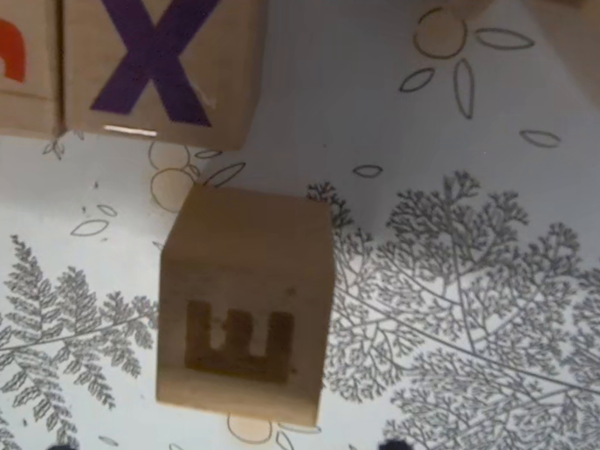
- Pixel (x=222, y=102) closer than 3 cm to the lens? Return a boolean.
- False
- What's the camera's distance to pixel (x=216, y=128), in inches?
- About 3.4 in from the camera.
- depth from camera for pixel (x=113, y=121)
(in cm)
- It's 8.7 cm away.
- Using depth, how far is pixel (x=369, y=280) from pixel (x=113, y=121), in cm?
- About 6.7 cm, straight-line.
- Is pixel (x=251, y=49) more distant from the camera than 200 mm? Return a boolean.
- False
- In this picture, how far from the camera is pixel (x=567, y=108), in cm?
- That's 11.6 cm.
